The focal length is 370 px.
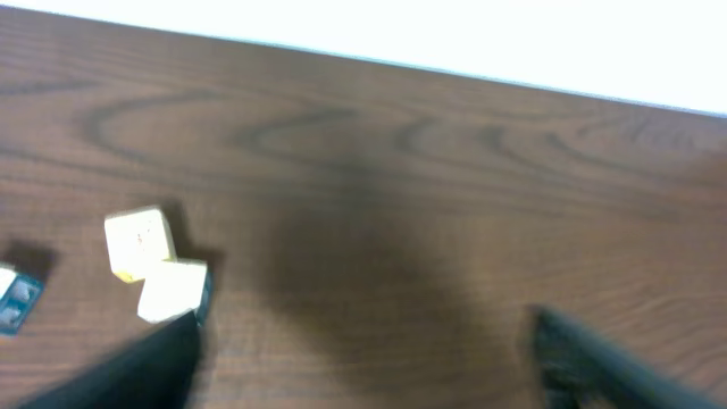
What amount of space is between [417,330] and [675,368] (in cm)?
23.1

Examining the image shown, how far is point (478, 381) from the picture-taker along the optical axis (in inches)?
10.12

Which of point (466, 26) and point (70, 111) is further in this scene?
point (466, 26)

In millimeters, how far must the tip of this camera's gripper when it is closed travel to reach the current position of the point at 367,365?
165

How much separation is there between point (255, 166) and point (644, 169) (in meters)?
0.413

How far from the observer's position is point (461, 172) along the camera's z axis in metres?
0.334

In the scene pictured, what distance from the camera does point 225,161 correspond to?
0.278 m

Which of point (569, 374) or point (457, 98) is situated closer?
point (569, 374)

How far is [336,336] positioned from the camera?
246mm

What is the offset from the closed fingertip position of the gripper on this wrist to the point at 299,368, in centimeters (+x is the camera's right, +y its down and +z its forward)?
(-3.8, 7.0, 13.7)

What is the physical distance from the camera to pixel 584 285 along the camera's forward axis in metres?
0.316

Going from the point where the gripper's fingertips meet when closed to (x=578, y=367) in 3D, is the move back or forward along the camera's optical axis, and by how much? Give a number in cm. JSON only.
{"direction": "back", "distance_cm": 2.5}

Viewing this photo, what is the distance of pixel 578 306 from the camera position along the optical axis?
1.003 feet

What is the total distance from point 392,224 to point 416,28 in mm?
175

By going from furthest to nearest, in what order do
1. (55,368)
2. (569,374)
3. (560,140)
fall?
(560,140)
(55,368)
(569,374)

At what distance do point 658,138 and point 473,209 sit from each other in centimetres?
29.5

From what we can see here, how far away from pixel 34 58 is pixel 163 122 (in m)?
0.104

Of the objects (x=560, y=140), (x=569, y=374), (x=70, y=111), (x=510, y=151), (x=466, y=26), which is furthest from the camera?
(x=560, y=140)

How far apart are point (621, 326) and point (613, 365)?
0.311 m

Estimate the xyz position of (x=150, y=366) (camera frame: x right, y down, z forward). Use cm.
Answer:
(-3.9, 3.1, 6.8)

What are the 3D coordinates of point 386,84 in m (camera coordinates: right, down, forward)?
(0.026, -0.114, 0.355)

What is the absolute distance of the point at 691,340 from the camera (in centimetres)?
32.1

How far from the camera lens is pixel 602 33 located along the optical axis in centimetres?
34.6

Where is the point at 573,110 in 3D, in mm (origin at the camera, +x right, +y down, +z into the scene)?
(241, -104, 414)

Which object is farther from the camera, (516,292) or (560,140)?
(560,140)

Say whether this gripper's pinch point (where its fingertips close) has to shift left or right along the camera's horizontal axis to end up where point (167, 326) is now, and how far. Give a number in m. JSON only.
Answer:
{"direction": "left", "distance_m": 0.041}

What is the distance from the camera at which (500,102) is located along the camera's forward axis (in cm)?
38.8
